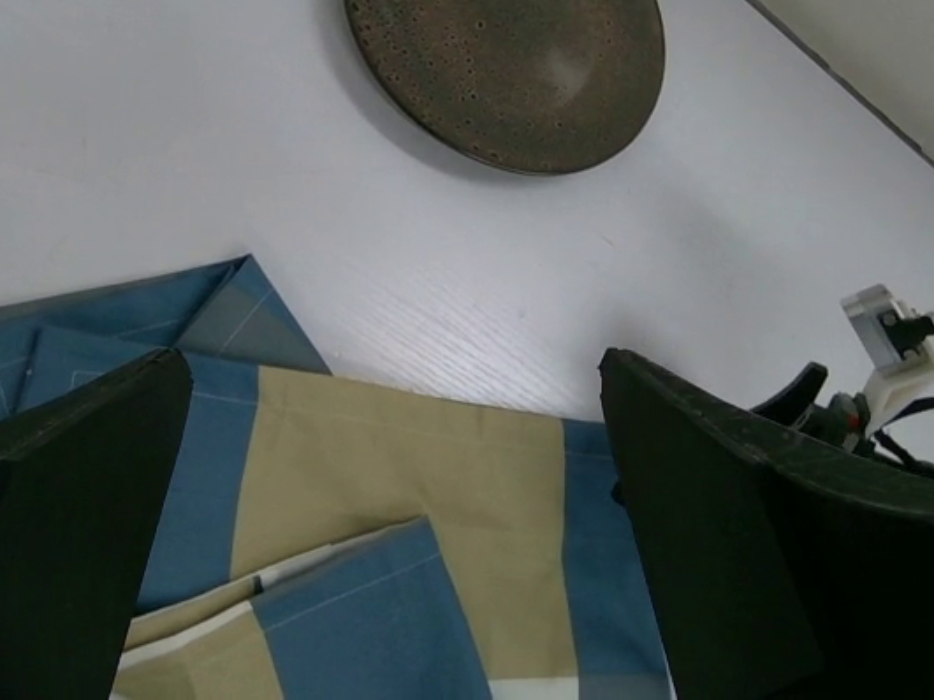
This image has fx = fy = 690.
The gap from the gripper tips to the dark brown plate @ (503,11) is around 0.396 m.
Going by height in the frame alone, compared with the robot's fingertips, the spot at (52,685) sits lower.
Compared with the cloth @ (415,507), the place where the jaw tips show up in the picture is higher.
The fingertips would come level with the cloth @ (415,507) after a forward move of 0.065 m.
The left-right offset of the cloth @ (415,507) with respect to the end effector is 0.004 m to the right.
